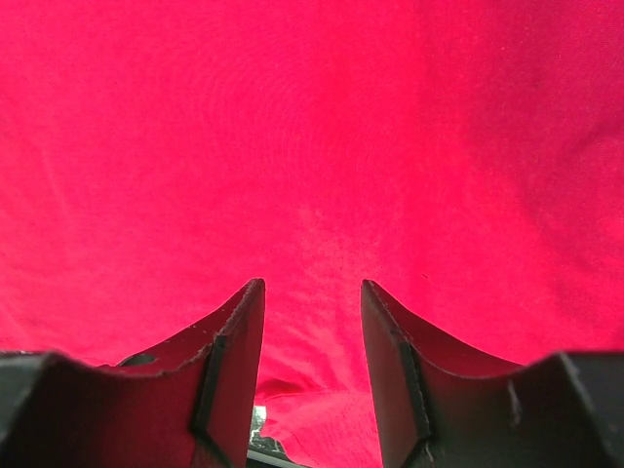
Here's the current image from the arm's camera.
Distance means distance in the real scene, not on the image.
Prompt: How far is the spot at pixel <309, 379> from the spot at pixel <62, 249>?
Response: ~25.0 centimeters

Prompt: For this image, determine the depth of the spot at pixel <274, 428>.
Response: ~34.1 centimeters

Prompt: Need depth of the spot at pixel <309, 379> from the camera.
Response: ~30.2 centimeters

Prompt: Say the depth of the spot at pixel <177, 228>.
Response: ~28.3 centimeters

